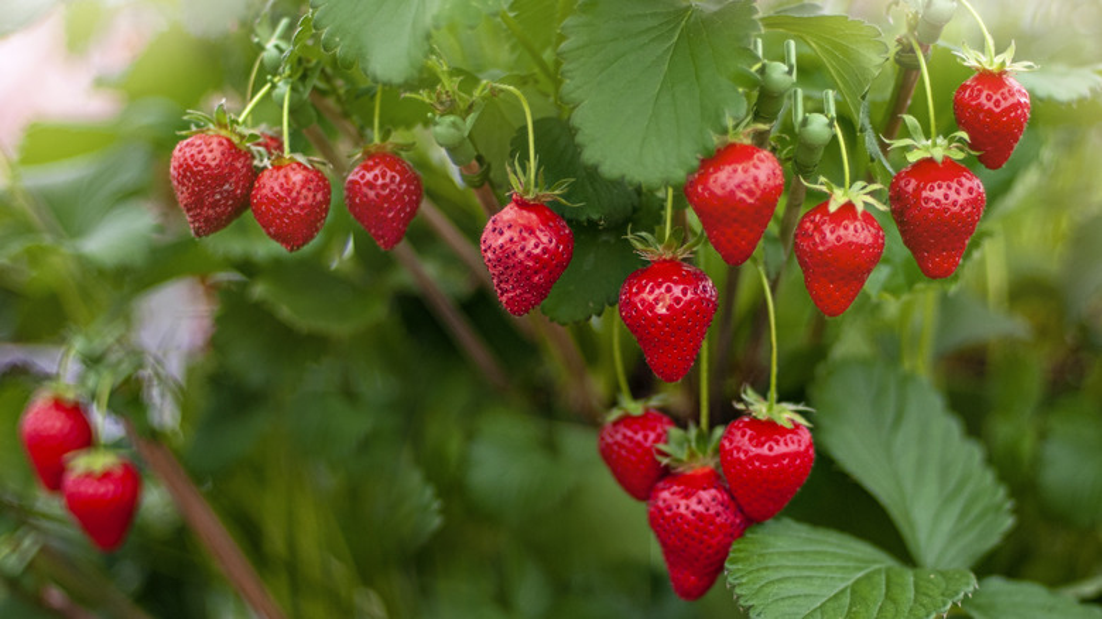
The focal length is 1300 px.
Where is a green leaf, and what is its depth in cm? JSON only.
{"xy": [913, 461], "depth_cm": 41.8}
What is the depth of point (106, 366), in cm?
48.4
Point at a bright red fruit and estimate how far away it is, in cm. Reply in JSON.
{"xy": [694, 527], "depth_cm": 35.0}
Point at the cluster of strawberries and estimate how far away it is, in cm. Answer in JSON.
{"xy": [286, 185], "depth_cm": 33.8}
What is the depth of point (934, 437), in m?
0.422
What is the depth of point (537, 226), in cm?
32.3
